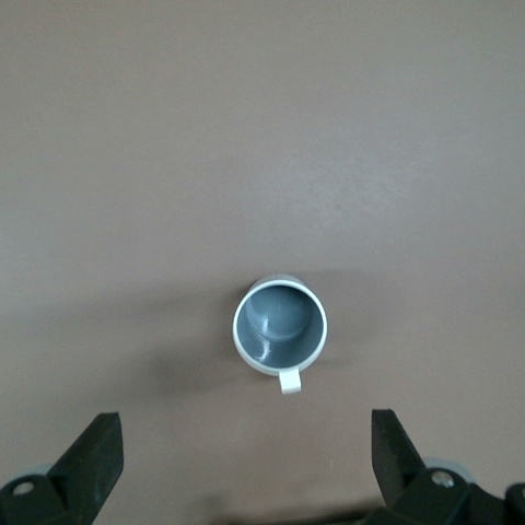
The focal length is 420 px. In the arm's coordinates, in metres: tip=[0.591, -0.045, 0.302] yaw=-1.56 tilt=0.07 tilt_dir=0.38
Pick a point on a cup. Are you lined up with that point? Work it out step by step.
Cup: at (280, 323)
Going straight down, the gripper lands at: (269, 305)
Gap right in the image ≈ 0.012 m
Gap up in the image ≈ -0.019 m
Image right, in the arm's axes = (cos(yaw), sin(yaw)) = (cos(-1.56), sin(-1.56)) = (0.011, -1.000)
Image up, in the arm's axes = (-sin(yaw), cos(yaw)) = (1.000, 0.011)
Move = gap right · image right + gap up · image up = 0.012 · (0.011, -1.000) + (-0.019) · (1.000, 0.011) = (-0.019, -0.012) m
New position = tip + move = (0.591, -0.045) + (-0.019, -0.012) = (0.572, -0.057) m
Distance to move = √((-0.019)² + (-0.012)²) = 0.022 m
Lined up (within 0.02 m)? 0.022 ≥ 0.02, so no
